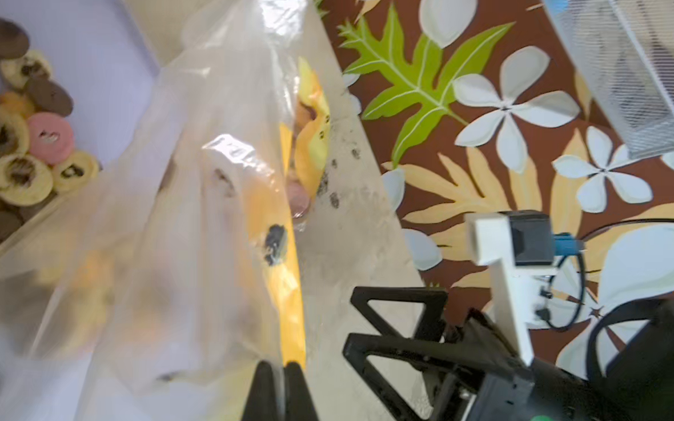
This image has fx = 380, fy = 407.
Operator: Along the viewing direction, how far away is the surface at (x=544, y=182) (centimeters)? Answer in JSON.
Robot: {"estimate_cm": 55.8}
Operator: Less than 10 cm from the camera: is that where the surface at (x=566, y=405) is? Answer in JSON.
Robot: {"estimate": false}
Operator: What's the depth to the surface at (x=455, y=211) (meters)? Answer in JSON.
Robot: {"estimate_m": 0.631}
